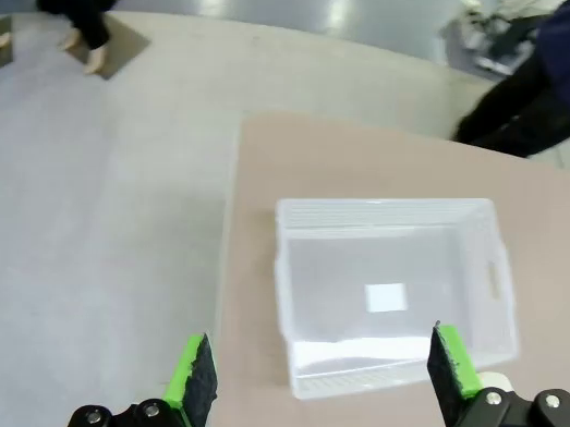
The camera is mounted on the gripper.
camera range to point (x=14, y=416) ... 1.06 m
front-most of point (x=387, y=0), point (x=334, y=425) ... point (x=334, y=425)
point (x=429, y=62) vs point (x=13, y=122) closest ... point (x=13, y=122)
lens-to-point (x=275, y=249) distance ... 0.49 m
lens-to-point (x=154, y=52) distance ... 1.57 m
